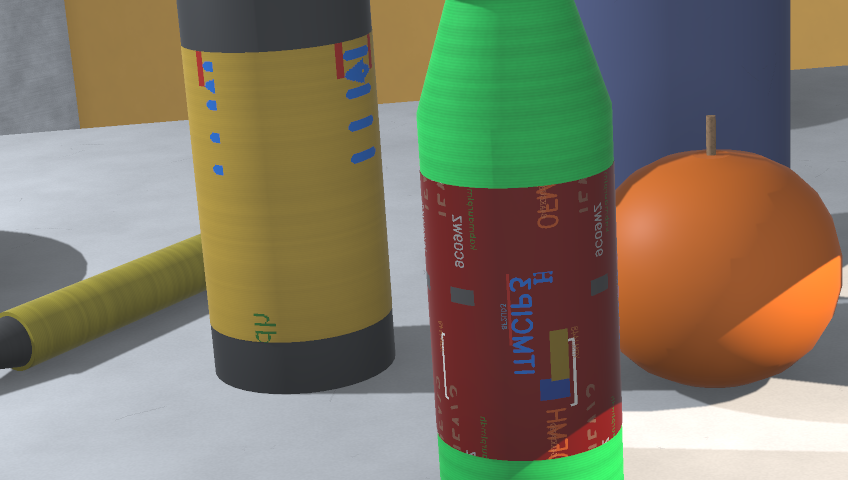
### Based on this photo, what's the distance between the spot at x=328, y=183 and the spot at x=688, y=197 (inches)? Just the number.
3.7

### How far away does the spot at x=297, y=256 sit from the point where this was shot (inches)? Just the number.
16.8

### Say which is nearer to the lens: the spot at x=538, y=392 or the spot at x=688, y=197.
spot at x=538, y=392

